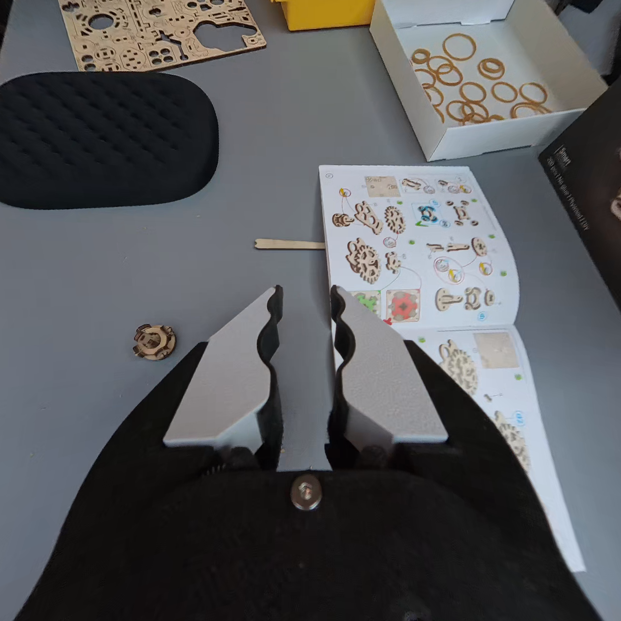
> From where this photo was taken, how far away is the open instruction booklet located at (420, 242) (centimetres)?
20.1 cm
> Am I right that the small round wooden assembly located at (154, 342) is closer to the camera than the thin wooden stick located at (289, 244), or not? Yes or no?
yes
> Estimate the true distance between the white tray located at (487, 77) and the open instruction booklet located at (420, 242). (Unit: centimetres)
23.2 cm
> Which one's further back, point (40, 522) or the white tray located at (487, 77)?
the white tray located at (487, 77)
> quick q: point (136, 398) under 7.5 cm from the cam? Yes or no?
no
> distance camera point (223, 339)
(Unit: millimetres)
96 mm
